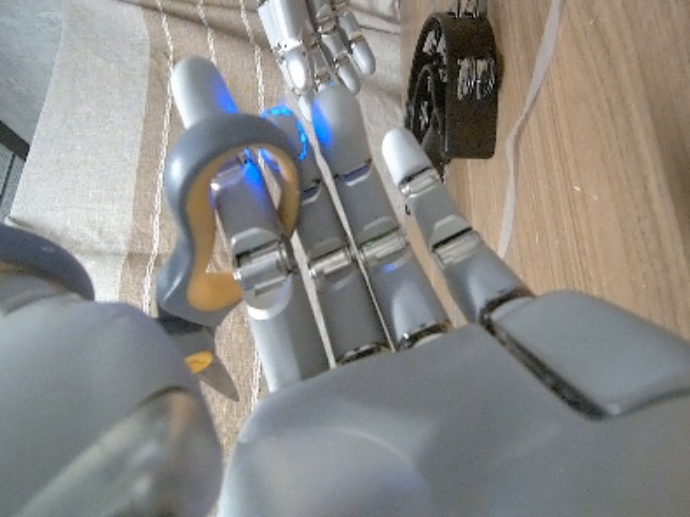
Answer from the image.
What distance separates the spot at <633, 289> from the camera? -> about 8.5 in
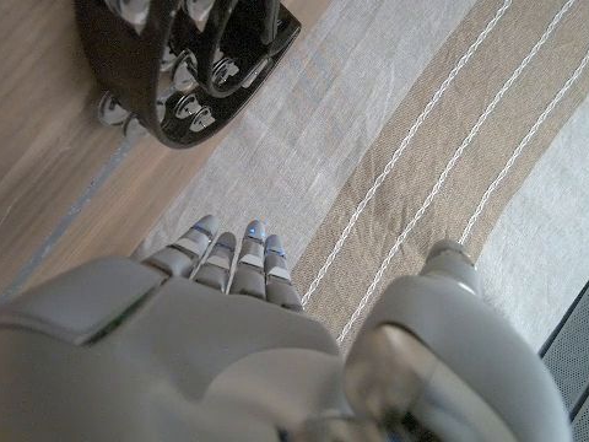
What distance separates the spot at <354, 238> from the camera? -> about 22.4 in
